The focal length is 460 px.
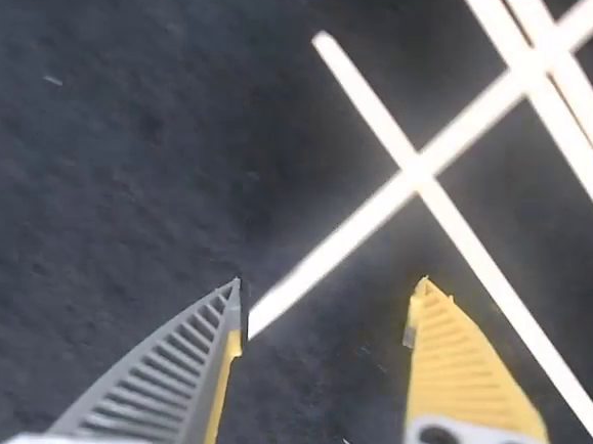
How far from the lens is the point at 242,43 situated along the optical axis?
0.416 feet

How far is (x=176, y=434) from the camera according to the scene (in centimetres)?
7.8

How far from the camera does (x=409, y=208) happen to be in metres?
0.129

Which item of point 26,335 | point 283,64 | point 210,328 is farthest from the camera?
point 26,335

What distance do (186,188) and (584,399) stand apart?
0.425 feet

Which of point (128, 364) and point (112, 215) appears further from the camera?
point (112, 215)

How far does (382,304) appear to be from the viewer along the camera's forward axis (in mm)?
136

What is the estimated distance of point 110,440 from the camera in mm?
74

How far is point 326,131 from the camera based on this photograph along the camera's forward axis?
0.128 meters

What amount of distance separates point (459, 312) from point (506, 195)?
1.35 inches

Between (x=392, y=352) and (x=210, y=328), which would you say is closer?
(x=210, y=328)

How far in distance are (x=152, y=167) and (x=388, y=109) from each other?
0.233 ft

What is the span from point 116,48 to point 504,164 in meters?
0.112

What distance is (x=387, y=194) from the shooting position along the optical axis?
12.9cm

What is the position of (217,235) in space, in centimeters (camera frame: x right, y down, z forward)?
(-2.4, 0.4, 14.1)

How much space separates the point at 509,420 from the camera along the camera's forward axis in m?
0.080

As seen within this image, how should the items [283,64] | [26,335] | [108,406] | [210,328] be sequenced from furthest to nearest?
[26,335] > [283,64] > [210,328] > [108,406]

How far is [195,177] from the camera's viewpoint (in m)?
0.139

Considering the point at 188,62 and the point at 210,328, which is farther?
the point at 188,62

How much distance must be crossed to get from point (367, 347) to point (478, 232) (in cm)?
4.7

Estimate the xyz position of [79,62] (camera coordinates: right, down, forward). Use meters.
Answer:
(-0.064, -0.047, 0.138)

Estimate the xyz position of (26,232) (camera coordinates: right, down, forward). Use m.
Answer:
(-0.089, 0.004, 0.154)

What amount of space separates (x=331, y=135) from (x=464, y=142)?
0.035 metres
